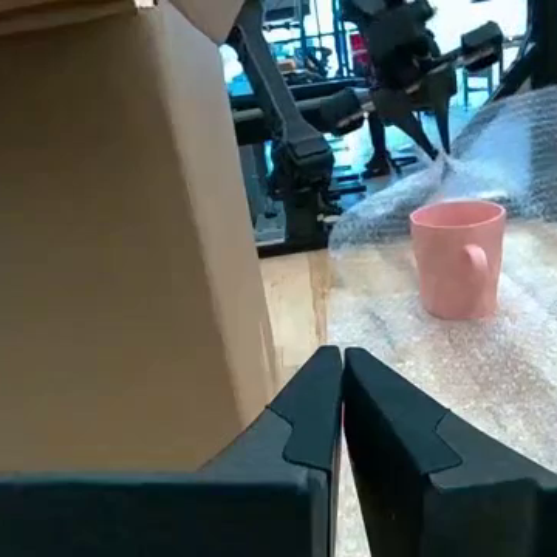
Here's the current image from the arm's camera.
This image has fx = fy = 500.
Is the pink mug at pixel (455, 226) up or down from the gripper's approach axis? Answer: You'd move down.
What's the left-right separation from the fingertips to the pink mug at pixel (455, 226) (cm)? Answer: Around 12.2 cm right.
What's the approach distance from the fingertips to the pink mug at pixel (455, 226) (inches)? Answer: 12.7 in forward.
